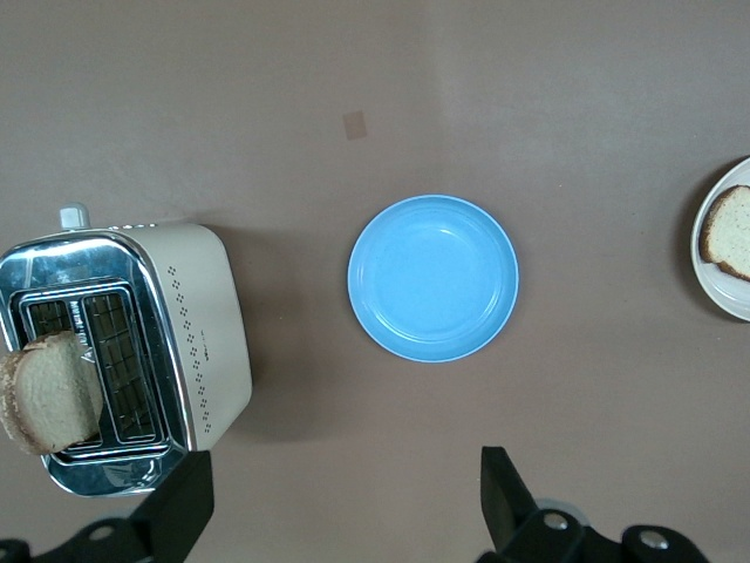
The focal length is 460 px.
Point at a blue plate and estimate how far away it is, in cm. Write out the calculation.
Pixel: (434, 264)
Opposite edges: (348, 278), (518, 278)
Apparent span = 518 − 348 = 170 px
Real span ≈ 19.9 cm
Distance = focal length × real span ÷ apparent span = 460 × 19.9 ÷ 170 = 53.8 cm
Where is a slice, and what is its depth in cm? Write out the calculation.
Pixel: (50, 389)
Opposite edges: (27, 345), (70, 444)
Apparent span = √((70 − 27)² + (444 − 345)²) = 108 px
Real span ≈ 9.6 cm
Distance = focal length × real span ÷ apparent span = 460 × 9.6 ÷ 108 = 40.9 cm
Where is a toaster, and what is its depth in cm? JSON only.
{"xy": [144, 293], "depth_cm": 39.0}
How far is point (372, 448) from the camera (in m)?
0.60
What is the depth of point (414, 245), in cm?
54.1
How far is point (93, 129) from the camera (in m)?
0.55
